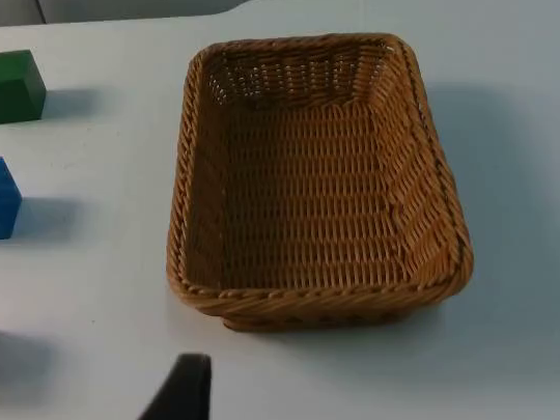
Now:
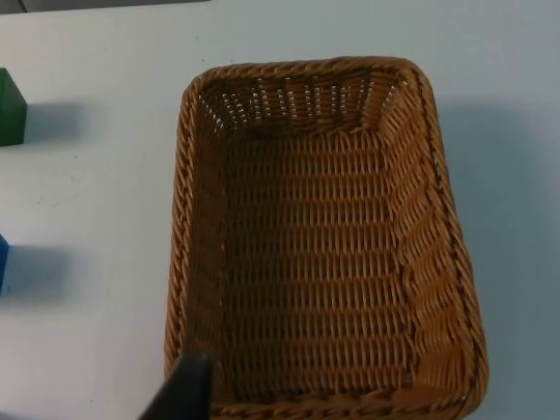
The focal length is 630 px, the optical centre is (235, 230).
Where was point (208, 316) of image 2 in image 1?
[208, 240]
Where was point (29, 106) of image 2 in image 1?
[48, 91]
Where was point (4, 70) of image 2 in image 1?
[29, 51]
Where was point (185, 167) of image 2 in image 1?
[190, 114]
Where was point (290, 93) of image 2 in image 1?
[287, 68]
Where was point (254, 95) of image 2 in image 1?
[255, 70]
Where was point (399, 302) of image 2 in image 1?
[390, 233]
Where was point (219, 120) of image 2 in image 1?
[222, 91]
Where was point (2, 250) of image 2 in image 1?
[16, 197]
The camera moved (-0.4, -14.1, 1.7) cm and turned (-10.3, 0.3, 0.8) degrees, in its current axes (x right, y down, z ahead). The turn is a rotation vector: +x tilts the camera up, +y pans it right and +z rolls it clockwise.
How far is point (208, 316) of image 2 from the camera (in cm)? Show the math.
In image 1: (208, 240)
Lens distortion: small
Corrected for the turn = (208, 240) rotated by (10.3, -0.3, -0.8) degrees = (204, 126)
Disparity in y = 126 - 316 = -190 px
Pixels from centre = 126 - 230 = -104 px
Depth = (focal length · move down - pixels from centre · move ahead) / disparity = (630 · (-14.1) - (-104) · 1.7) / (-190) = (-8883 - (-176.8)) / (-190) = -8706.2 / (-190) = 45.8 cm
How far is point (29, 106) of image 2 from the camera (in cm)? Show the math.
In image 1: (48, 91)
Lens distortion: small
Corrected for the turn = (48, 91) rotated by (10.3, -0.3, -0.8) degrees = (30, -32)
Disparity in y = -32 - 106 = -138 px
Pixels from centre = -32 - 230 = -262 px
Depth = (focal length · move down - pixels from centre · move ahead) / disparity = (630 · (-14.1) - (-262) · 1.7) / (-138) = (-8883 - (-445.4)) / (-138) = -8437.6 / (-138) = 61.1 cm
